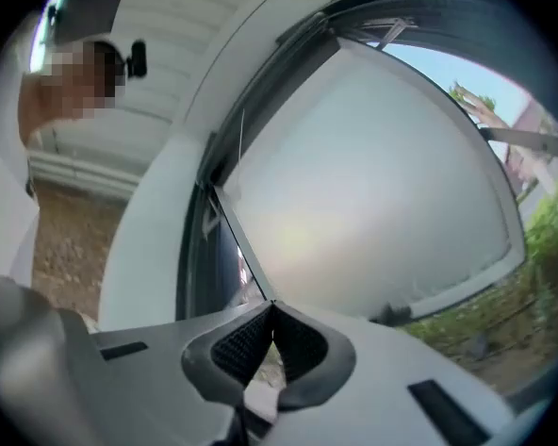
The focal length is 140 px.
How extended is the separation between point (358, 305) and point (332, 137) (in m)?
0.48

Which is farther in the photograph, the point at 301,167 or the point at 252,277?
the point at 252,277

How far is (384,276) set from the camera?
30.2cm

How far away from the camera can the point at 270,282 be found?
53.9 centimetres

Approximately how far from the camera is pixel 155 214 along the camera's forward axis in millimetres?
464

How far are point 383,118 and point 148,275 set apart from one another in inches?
31.87

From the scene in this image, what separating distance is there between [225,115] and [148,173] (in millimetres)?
814

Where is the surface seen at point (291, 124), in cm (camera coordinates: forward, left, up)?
(43.0, -4.4, 32.9)

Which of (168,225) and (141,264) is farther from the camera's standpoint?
(168,225)

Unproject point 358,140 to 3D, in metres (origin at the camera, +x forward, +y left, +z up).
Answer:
(0.318, -0.205, 0.213)

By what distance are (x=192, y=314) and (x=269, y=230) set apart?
371 mm

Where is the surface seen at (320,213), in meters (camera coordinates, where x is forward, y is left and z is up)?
(0.403, -0.117, 0.027)

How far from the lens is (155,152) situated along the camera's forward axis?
1.24m

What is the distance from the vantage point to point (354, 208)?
344mm

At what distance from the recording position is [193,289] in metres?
0.36

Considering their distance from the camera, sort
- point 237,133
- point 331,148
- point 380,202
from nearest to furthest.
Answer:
point 380,202
point 331,148
point 237,133

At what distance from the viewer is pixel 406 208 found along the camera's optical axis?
268 mm

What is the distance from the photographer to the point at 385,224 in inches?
11.84

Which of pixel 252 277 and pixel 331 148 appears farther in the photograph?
pixel 252 277

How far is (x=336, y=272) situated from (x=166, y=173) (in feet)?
2.84

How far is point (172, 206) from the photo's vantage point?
53.4 cm

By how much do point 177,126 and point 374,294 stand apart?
1.71 metres

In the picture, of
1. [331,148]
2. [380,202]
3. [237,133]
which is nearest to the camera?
[380,202]
